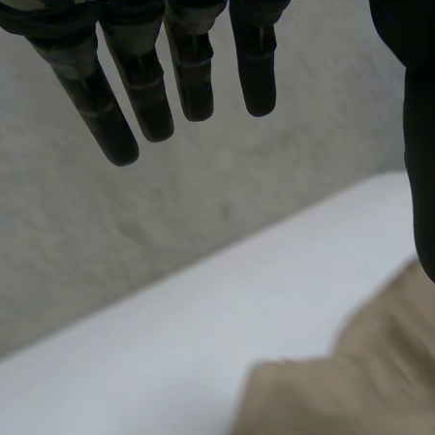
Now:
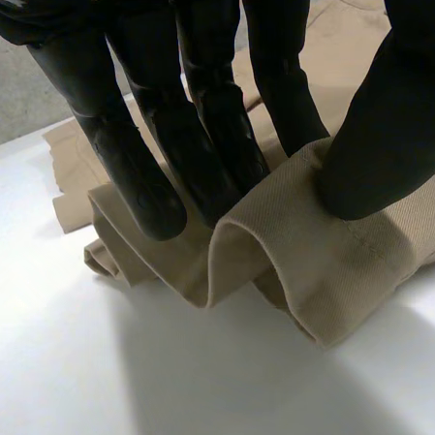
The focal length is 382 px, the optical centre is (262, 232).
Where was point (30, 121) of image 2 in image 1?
[12, 343]
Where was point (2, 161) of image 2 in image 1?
out of view
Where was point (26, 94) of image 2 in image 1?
[11, 315]
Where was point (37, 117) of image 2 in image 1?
[20, 337]
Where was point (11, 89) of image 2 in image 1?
out of view
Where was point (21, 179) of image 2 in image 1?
out of view
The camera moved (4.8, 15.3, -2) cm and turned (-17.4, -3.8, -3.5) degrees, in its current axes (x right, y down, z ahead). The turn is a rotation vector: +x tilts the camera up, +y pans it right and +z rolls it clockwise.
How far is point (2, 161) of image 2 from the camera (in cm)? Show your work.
In image 1: out of view, so can't triangulate
Depth by eye ≈ 57.1 cm
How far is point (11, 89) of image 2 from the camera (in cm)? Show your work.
In image 1: out of view, so can't triangulate
Depth by eye ≈ 61.6 cm
